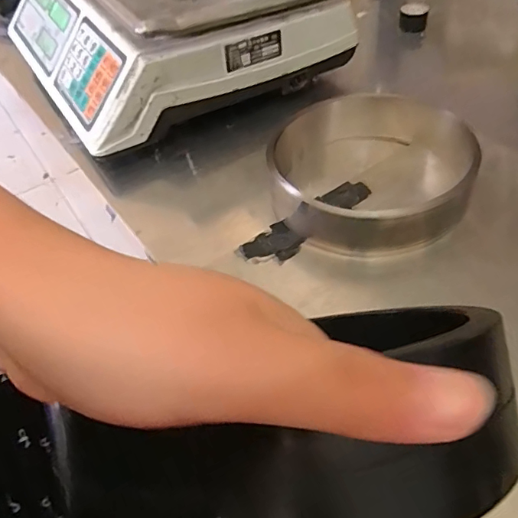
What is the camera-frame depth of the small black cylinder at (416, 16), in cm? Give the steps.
Edges: (414, 2), (414, 33)
True size across the line of sight ≈ 4.3 cm
Apparent size = 33 - 2 = 31 px
Focal length ≈ 460 px
Distance = focal length × true size / apparent size = 460 × 4.3 / 31 = 63.8 cm
